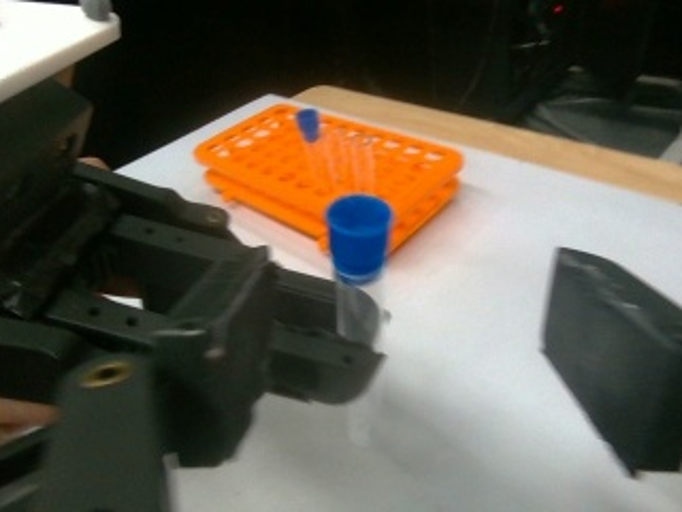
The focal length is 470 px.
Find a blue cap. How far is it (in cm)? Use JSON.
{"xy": [359, 214], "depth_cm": 11.7}
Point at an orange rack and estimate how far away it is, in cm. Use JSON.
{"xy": [265, 173], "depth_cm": 40.7}
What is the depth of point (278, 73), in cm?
147.1
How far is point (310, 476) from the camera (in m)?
0.246
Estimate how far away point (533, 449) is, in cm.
24.1
